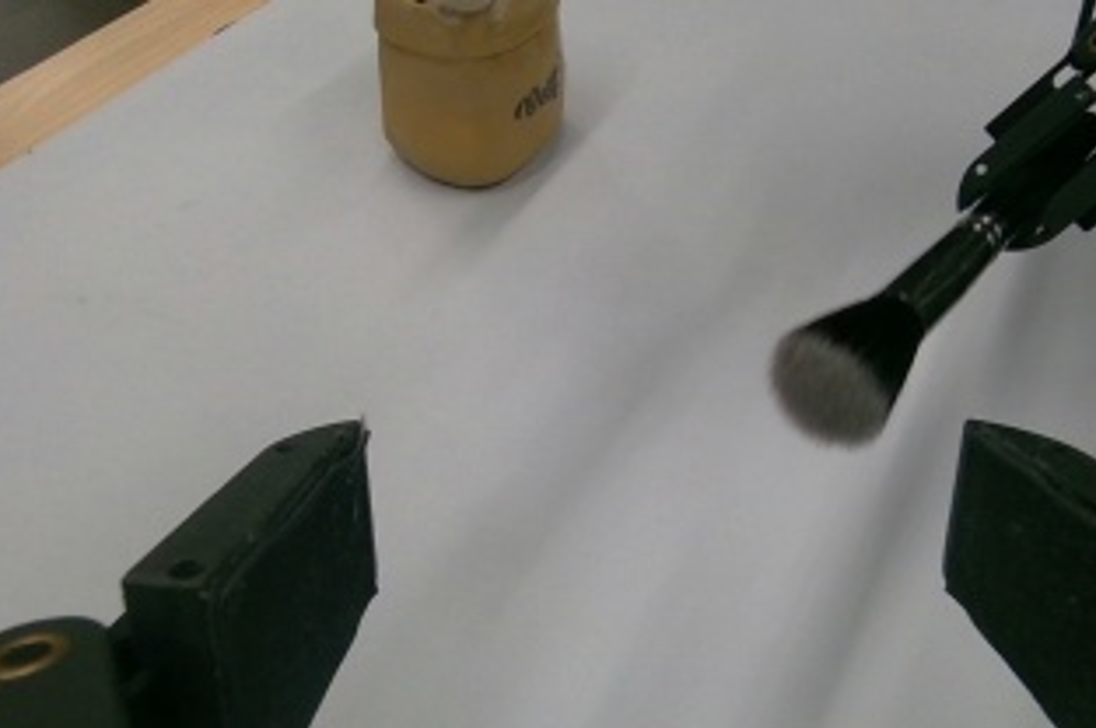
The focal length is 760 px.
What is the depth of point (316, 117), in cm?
36.5
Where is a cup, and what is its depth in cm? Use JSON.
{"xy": [470, 82], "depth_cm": 29.4}
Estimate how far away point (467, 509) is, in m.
0.249
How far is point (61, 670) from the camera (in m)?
0.060
